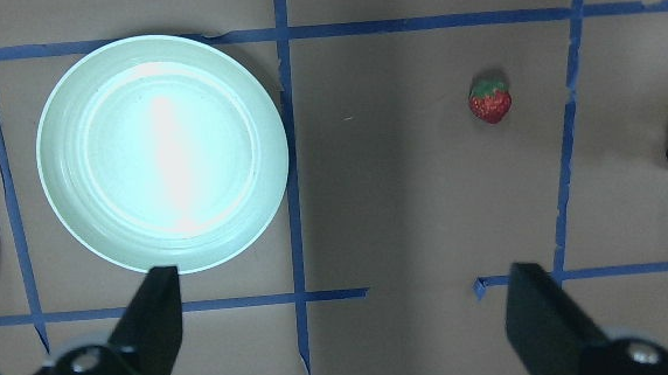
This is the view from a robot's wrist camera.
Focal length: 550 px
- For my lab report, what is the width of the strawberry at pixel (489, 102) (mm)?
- 31 mm
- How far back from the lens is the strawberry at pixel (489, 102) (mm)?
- 429 mm
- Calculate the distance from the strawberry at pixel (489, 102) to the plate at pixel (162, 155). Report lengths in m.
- 0.266 m
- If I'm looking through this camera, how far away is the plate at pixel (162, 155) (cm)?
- 45.0 cm
